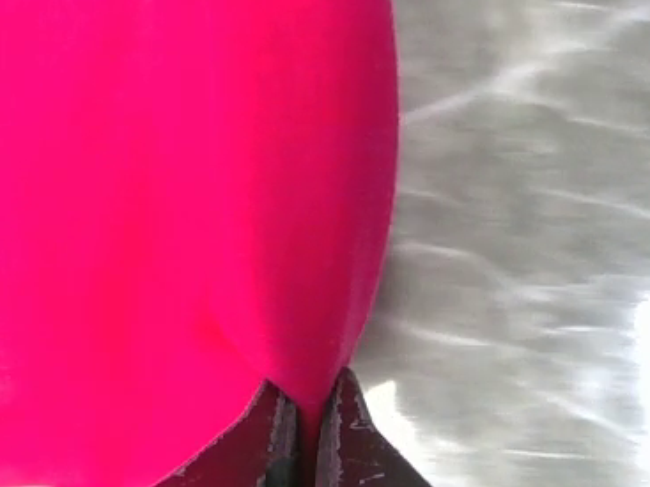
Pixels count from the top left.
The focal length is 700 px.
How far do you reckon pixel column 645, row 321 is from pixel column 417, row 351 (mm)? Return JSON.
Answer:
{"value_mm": 74}
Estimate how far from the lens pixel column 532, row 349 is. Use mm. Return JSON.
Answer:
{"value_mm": 225}
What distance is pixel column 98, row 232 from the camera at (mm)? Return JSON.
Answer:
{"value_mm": 254}
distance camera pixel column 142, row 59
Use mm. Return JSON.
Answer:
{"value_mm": 253}
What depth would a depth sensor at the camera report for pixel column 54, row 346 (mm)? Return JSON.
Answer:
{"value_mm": 257}
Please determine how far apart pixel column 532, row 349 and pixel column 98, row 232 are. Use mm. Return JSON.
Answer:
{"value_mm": 158}
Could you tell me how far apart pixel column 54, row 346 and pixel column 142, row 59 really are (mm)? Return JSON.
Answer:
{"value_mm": 109}
